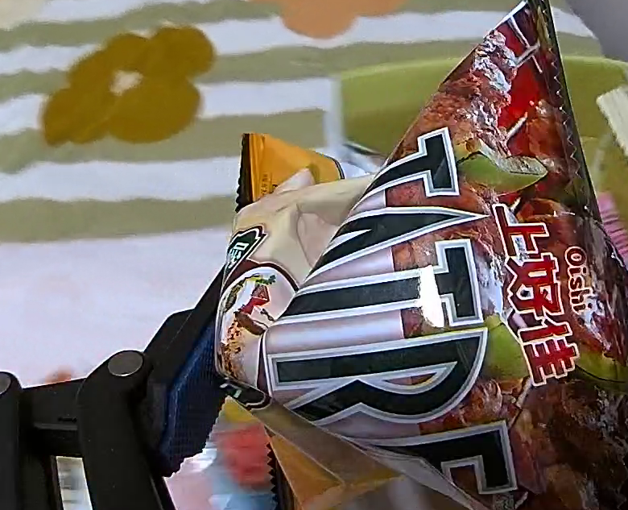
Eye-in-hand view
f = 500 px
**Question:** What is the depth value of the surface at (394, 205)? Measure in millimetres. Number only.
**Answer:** 74

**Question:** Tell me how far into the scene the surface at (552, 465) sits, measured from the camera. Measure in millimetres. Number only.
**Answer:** 66

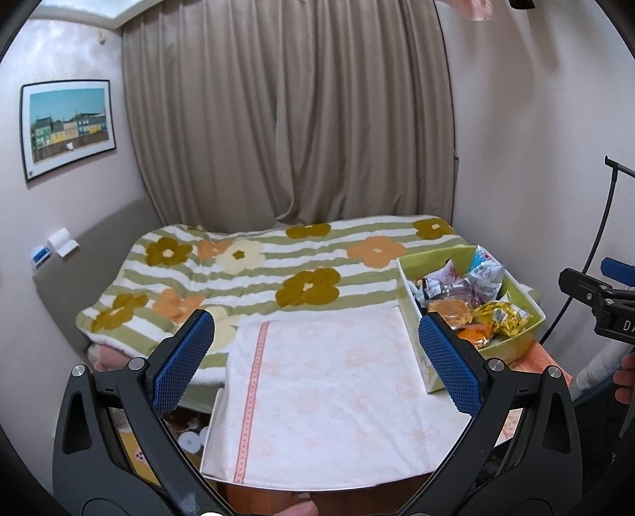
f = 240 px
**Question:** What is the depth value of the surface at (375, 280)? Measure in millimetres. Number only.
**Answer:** 1011

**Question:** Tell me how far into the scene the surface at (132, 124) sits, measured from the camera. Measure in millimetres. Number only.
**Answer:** 1189

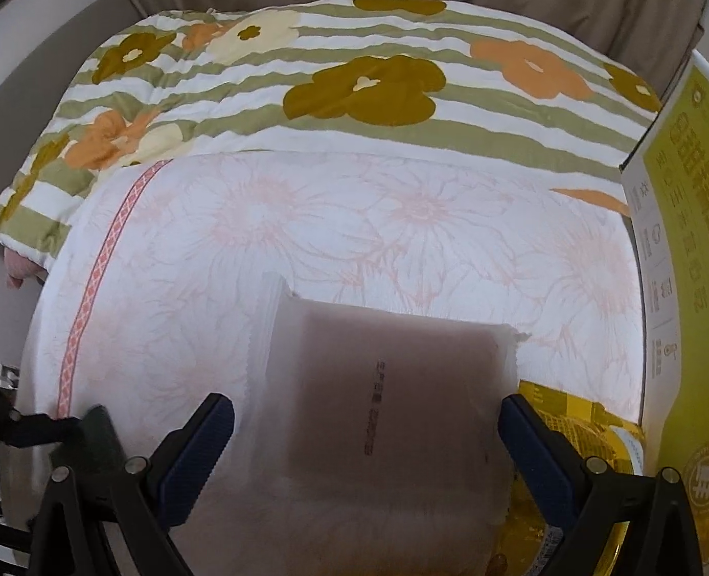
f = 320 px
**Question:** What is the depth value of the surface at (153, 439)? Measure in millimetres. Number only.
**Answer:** 122

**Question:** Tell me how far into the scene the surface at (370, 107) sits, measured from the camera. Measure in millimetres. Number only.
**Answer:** 450

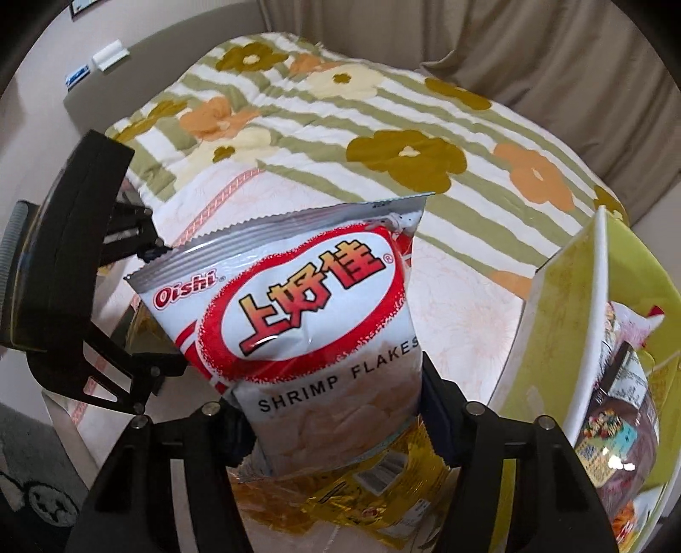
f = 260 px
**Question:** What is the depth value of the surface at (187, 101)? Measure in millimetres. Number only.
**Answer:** 582

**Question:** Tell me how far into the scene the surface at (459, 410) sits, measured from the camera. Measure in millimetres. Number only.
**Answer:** 75

